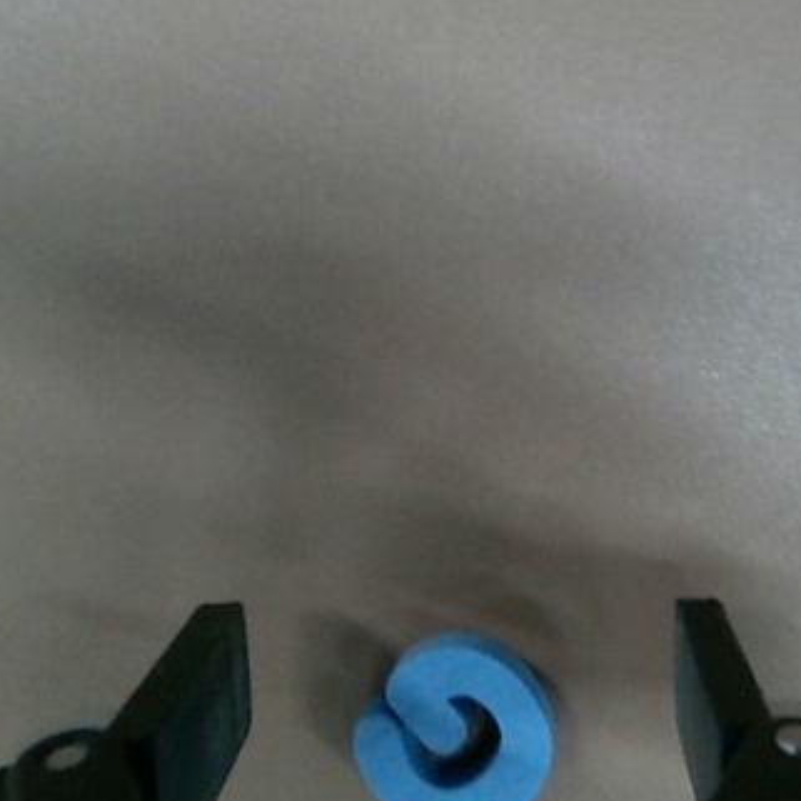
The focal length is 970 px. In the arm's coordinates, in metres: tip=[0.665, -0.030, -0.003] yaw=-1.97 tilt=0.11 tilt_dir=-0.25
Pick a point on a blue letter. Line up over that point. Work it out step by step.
Blue letter: at (455, 737)
Going straight down, the gripper lands at: (460, 634)
Offset right in the picture ≈ 0.000 m
Offset up in the picture ≈ -0.014 m
Picture right, in the arm's axes = (cos(yaw), sin(yaw)) = (cos(-1.97), sin(-1.97)) = (-0.389, -0.921)
Picture up, in the arm's axes = (-sin(yaw), cos(yaw)) = (0.921, -0.389)
Move = offset right · picture right + offset up · picture up = 0.000 · (-0.389, -0.921) + (-0.014) · (0.921, -0.389) = (-0.013, 0.005) m
Target = tip + move = (0.665, -0.030) + (-0.013, 0.005) = (0.652, -0.025) m
Distance to move = √((-0.013)² + 0.005²) = 0.014 m
Lined up before the move (within 0.02 m)? 0.014 < 0.02, so yes
